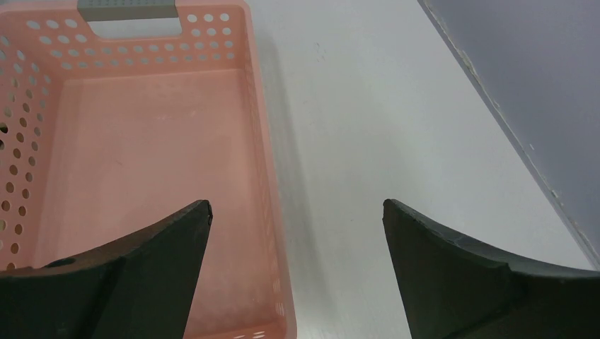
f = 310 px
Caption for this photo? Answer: Gripper over an empty pink basket
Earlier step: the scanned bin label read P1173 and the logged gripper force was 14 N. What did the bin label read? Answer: The bin label read P1173.
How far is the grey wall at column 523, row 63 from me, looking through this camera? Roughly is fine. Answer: 37 centimeters.
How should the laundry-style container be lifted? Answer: Grip it by its handle
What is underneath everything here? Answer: A plain, pale surface
